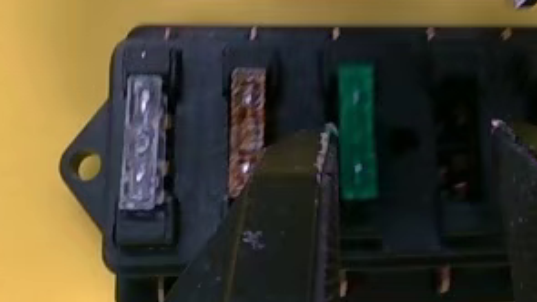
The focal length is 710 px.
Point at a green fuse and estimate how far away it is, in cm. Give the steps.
Pixel: (355, 77)
Edges: (355, 64), (359, 198)
Size in pixels = sqrt((359 - 355)**2 + (198 - 64)**2) = 134 px
Real size ~ 2.1 cm
Depth = focal length * real size / size in pixels = 710 * 2.1 / 134 = 11.1 cm
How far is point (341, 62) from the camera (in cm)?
11.7
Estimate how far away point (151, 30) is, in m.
0.130
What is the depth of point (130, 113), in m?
0.105
